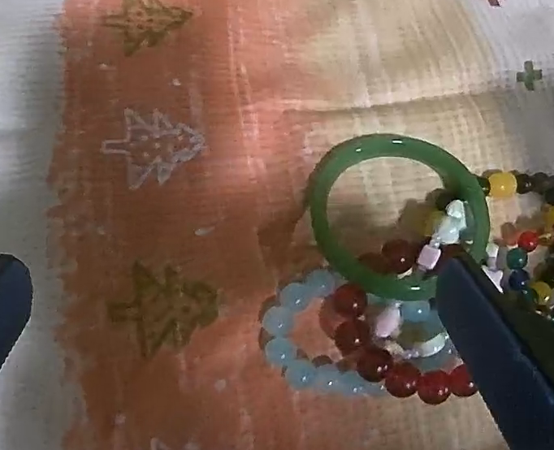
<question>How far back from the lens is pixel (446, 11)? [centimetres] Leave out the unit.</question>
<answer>23.4</answer>
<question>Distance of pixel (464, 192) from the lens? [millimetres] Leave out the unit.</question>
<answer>203</answer>
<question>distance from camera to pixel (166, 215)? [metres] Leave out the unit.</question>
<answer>0.193</answer>
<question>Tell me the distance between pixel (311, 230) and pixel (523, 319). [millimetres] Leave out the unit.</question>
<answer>117</answer>
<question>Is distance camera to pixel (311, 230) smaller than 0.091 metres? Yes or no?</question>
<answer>No</answer>
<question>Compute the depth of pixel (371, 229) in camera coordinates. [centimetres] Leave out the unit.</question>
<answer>20.2</answer>
